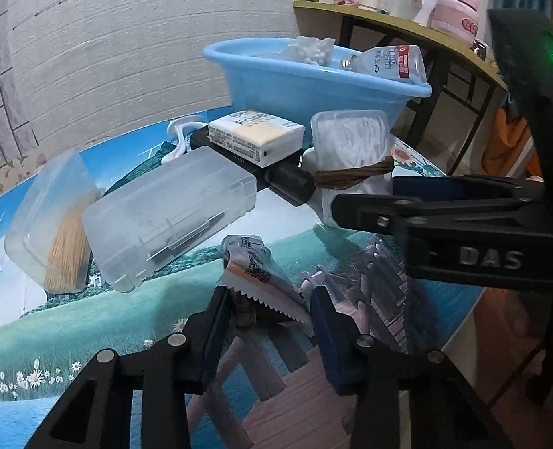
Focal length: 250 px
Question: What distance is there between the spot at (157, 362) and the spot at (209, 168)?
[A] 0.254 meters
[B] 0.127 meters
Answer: B

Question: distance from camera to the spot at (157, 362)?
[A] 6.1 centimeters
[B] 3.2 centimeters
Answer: A

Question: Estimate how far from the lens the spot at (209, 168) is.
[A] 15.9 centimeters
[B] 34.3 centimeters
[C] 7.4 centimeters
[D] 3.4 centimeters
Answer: A

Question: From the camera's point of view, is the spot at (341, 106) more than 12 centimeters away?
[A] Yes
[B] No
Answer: A

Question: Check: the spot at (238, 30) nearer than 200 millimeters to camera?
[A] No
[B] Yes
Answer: A

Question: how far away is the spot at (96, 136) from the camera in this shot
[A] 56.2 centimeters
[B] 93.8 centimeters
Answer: A

